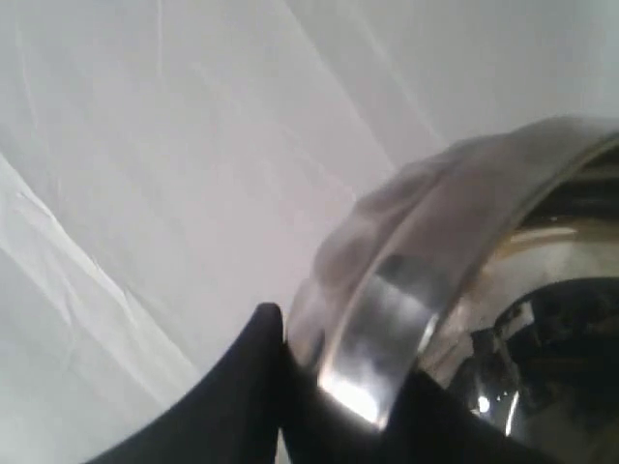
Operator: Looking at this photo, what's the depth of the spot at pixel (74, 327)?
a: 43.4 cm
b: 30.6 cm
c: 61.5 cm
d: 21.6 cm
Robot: a
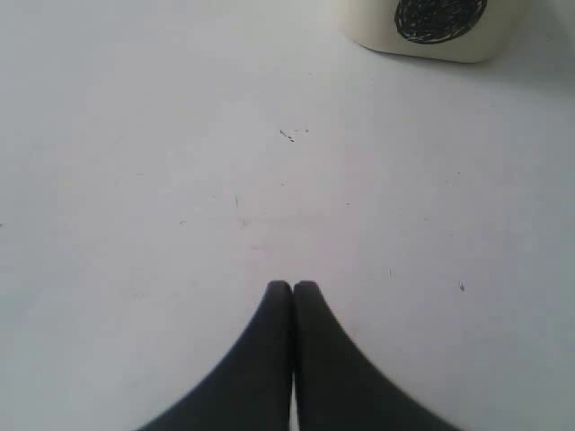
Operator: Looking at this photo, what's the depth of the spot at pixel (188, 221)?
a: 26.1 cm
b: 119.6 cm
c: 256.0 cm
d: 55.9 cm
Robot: a
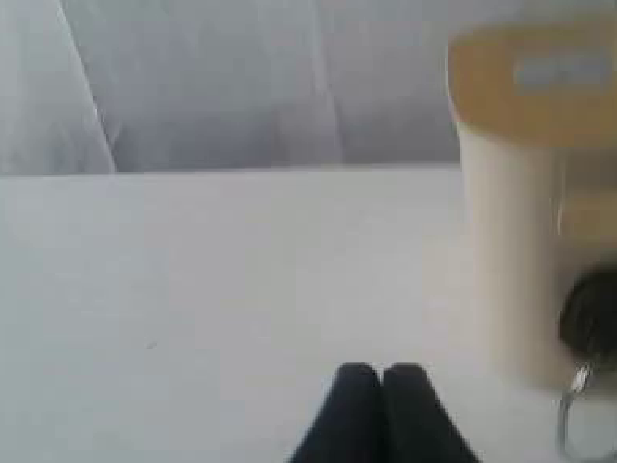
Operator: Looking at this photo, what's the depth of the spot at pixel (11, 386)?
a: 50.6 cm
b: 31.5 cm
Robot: a
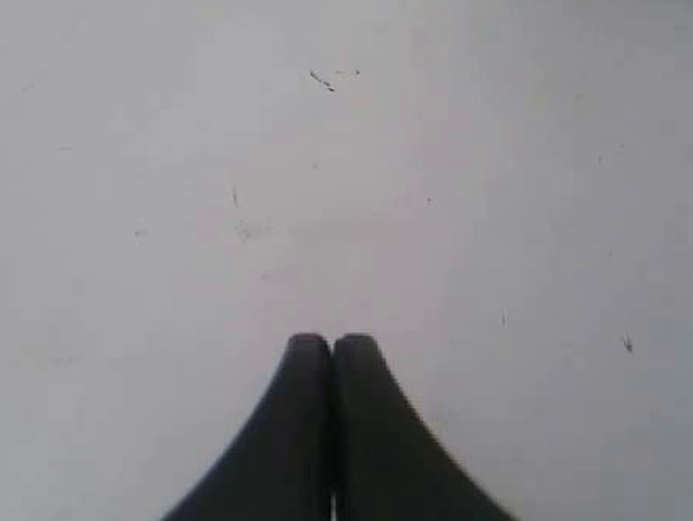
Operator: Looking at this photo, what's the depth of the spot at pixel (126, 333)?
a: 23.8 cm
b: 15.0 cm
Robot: a
